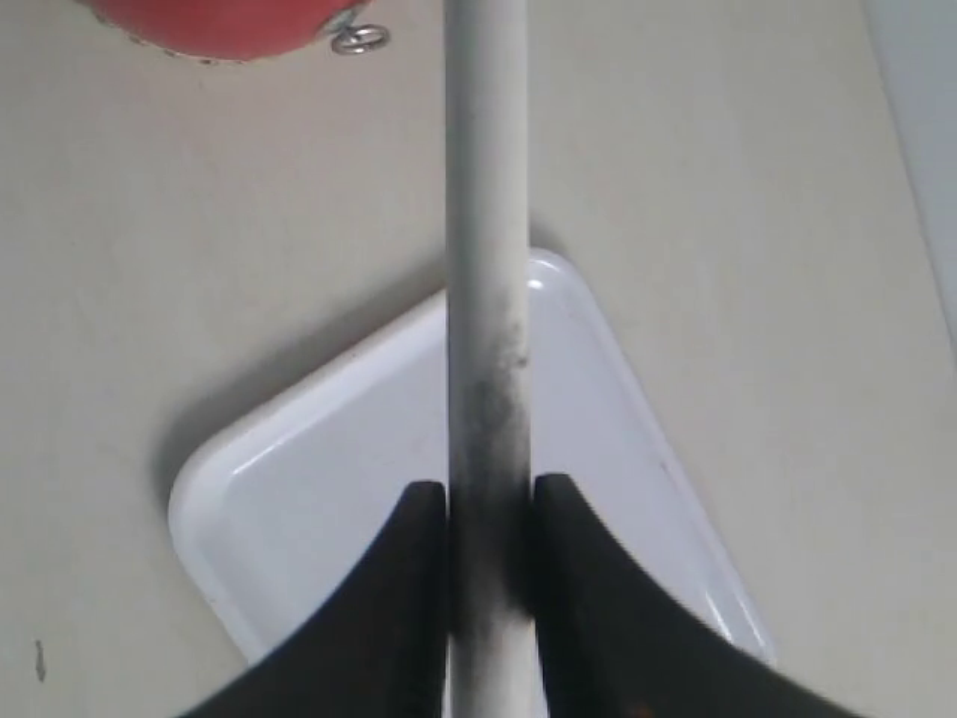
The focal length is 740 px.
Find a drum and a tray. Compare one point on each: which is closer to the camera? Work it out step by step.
Drum: at (223, 23), depth: about 22.3 cm
Tray: at (305, 486), depth: about 28.7 cm
Compare the depths: 22.3 < 28.7
Answer: drum
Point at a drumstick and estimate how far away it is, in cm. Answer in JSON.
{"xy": [489, 223], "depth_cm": 10.2}
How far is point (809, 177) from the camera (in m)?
0.40
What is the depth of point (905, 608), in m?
0.43
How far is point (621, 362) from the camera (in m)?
0.35
